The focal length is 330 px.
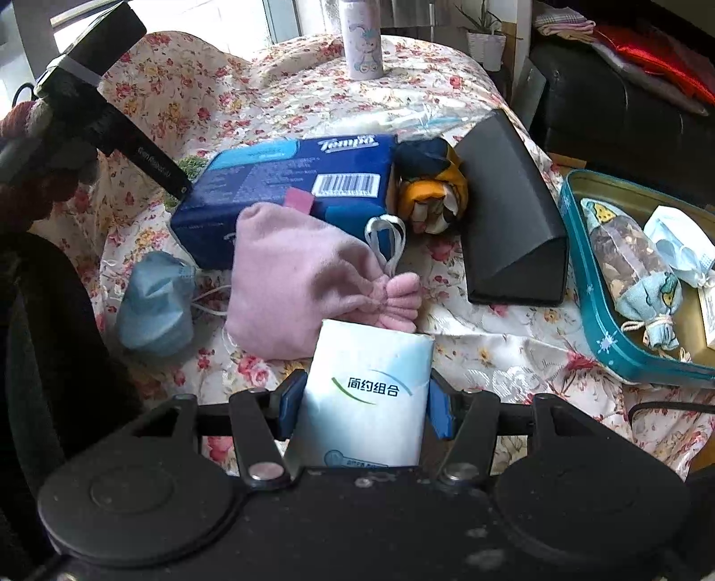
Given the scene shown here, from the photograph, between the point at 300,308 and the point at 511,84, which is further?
the point at 511,84

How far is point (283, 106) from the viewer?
16.98 inches

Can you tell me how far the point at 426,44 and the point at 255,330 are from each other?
0.778 meters

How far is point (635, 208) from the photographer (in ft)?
0.833

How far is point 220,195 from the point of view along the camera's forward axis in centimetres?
20.2

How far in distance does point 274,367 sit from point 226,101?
0.466m

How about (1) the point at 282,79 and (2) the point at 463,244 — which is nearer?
(2) the point at 463,244

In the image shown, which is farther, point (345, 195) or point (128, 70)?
point (128, 70)

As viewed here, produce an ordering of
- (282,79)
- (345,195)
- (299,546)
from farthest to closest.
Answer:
(282,79)
(345,195)
(299,546)

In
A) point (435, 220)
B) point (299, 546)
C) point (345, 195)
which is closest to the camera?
point (299, 546)

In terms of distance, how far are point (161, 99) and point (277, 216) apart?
383 millimetres

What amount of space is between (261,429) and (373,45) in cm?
55.8

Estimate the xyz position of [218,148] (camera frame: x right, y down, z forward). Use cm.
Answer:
(-19.5, -19.4, 38.2)

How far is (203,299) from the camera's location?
0.225 metres

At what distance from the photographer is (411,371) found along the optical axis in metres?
0.114

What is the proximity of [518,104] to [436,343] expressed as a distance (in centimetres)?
114.1

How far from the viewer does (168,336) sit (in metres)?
0.186

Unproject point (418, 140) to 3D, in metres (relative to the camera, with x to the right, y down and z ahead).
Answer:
(0.041, -0.120, 0.236)

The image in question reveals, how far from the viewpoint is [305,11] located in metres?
0.966

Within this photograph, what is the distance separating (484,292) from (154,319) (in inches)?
8.21

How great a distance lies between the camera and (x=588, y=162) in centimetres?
86.3

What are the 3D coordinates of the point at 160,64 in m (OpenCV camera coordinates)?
(-0.306, -0.345, 0.337)

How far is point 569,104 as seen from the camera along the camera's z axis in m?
0.718
